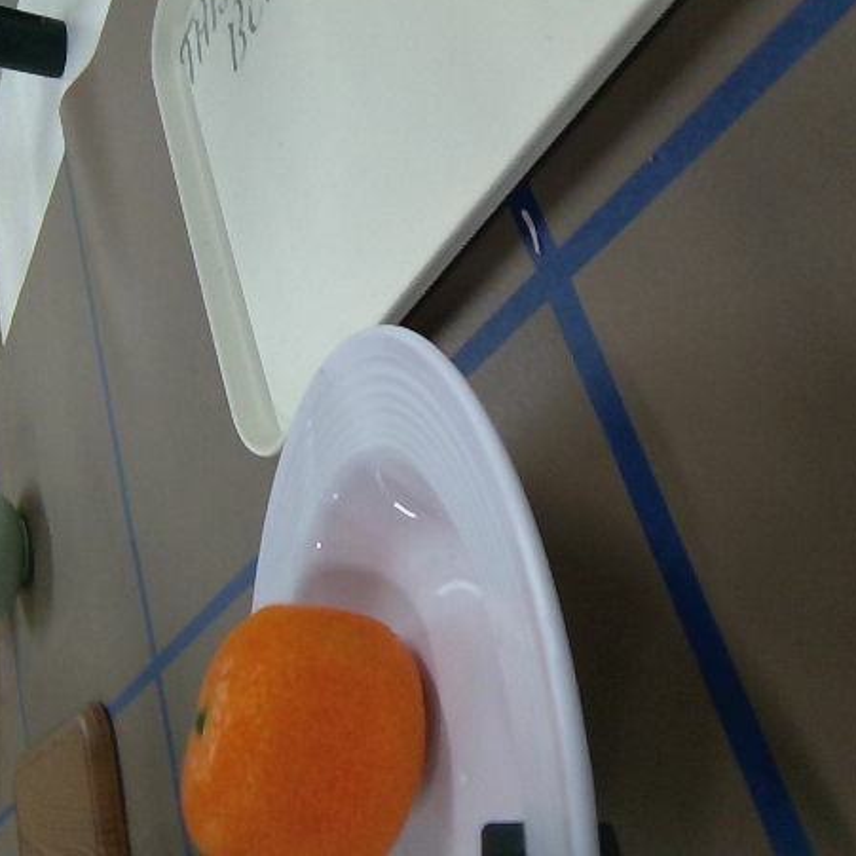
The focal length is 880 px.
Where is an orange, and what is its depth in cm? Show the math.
Position in the image: (306, 752)
Endpoints: (192, 730), (424, 730)
Size in pixels = 424 - 192 = 232 px
Real size ≈ 5.7 cm
Depth = focal length * real size / size in pixels = 880 * 5.7 / 232 = 21.6 cm
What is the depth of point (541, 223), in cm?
25.3
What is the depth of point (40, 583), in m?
0.763
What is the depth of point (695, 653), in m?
0.212
